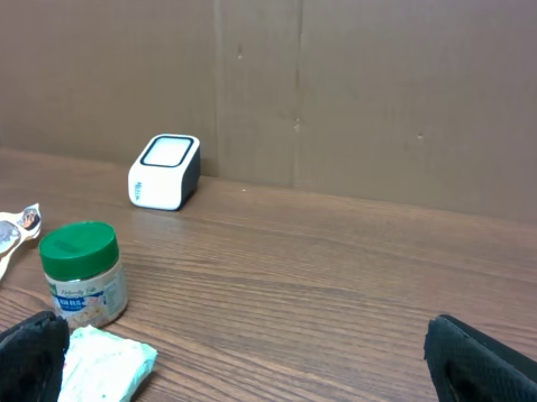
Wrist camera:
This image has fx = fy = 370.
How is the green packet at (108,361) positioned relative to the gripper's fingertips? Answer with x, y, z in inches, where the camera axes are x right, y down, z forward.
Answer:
-4.3, 3.5, 7.0
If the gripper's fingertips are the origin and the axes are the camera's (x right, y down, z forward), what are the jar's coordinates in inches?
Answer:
-6.0, 0.4, 8.8
